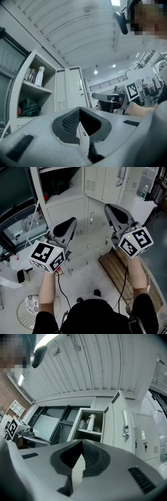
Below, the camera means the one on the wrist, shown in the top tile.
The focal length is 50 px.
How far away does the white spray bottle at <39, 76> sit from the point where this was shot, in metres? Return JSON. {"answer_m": 0.303}
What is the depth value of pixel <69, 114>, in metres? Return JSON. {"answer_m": 0.073}
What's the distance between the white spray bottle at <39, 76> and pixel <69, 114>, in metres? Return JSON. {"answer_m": 0.411}
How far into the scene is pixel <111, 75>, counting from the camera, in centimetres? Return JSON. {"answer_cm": 613.6}
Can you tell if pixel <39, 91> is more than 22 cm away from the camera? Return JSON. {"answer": true}
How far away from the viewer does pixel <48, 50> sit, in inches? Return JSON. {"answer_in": 35.4}
